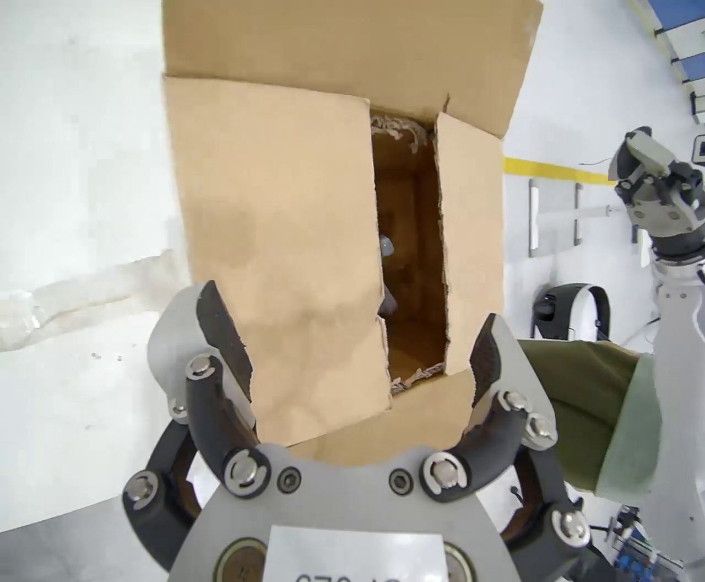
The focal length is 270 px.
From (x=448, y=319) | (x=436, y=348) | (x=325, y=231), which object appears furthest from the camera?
(x=436, y=348)

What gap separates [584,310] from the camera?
1.599 metres

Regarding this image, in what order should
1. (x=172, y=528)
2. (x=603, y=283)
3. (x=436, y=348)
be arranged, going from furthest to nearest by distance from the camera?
(x=603, y=283) > (x=436, y=348) > (x=172, y=528)

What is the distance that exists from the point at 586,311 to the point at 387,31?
84.01 inches

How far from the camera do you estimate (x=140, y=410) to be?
27.1 centimetres

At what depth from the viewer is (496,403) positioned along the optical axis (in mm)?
82

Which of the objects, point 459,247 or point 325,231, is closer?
point 325,231

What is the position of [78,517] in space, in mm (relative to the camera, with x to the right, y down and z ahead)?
(-744, 625, 648)

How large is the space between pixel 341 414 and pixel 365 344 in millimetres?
57

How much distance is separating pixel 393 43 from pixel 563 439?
36.00 inches

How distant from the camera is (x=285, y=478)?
0.192 ft

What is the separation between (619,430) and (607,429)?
58 millimetres

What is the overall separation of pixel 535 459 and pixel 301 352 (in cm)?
13.9

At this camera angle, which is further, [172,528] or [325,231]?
[325,231]

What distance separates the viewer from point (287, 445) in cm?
18.4

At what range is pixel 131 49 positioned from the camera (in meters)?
0.234

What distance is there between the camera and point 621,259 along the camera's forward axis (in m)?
2.700

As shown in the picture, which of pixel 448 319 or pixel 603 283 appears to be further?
pixel 603 283

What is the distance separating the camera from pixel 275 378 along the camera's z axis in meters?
0.176

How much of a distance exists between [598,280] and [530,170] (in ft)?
5.177

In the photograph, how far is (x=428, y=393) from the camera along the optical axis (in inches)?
9.93

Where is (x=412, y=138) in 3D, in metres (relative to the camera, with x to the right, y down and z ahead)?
(0.064, -0.141, 0.230)

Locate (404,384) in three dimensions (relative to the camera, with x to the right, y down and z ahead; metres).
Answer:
(0.060, 0.082, 0.246)
